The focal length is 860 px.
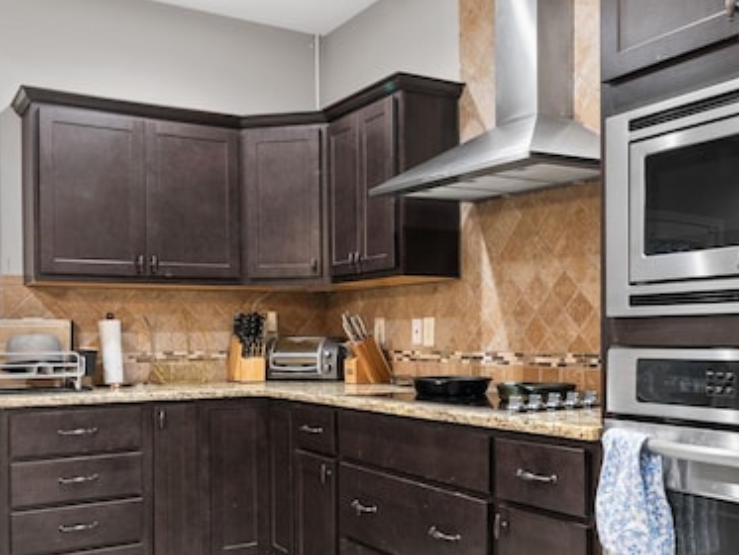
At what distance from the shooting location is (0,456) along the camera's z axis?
11.4 feet

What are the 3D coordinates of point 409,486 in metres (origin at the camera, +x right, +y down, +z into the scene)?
(0.14, 0.72, 2.92)

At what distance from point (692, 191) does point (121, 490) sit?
2740 millimetres

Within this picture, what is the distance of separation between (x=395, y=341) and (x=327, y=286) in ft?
1.47

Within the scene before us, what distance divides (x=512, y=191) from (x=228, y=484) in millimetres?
1809

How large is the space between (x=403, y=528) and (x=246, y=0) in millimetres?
2925

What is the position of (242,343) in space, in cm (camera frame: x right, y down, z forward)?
(-65, 35, 449)

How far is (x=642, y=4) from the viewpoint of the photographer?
2084 mm

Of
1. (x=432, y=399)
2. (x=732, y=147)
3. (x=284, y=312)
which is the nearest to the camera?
(x=732, y=147)

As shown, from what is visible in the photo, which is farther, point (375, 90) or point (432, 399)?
point (375, 90)

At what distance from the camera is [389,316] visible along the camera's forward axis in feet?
14.4

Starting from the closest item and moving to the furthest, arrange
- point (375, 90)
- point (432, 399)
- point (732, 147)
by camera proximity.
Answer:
1. point (732, 147)
2. point (432, 399)
3. point (375, 90)

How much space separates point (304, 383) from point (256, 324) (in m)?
0.45

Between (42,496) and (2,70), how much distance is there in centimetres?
205

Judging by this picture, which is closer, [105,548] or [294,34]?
[105,548]

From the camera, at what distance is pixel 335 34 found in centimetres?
496

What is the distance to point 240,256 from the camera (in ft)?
14.6

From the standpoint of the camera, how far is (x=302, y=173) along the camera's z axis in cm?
440

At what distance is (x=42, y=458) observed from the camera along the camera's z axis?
3552 millimetres

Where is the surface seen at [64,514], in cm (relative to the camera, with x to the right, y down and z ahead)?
(-126, 98, 357)

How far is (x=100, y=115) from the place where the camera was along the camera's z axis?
4.14m

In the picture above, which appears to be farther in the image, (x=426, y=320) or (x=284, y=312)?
(x=284, y=312)

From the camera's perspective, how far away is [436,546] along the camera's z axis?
9.09 feet
